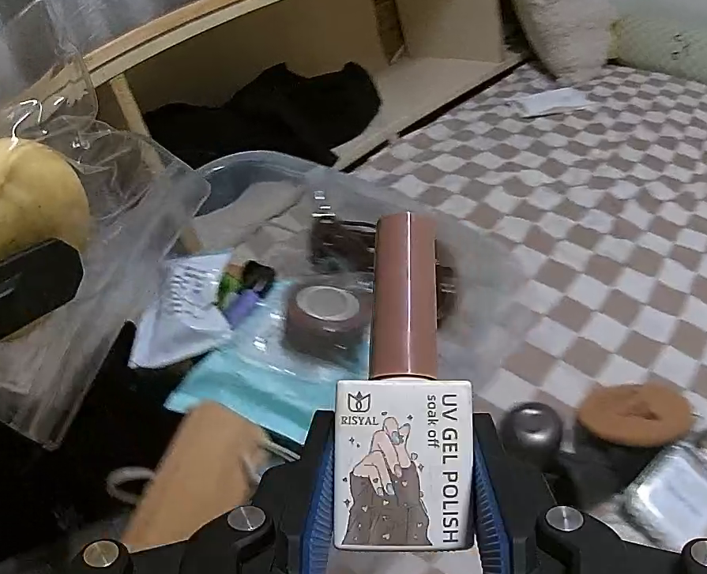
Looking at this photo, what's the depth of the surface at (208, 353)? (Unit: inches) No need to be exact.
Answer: 10
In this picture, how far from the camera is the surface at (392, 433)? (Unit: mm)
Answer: 103
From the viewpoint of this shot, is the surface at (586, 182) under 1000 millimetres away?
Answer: yes
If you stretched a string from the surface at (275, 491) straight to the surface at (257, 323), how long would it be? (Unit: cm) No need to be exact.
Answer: 19
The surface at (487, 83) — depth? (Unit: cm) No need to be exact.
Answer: 82
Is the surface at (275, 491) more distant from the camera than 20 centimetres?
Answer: no
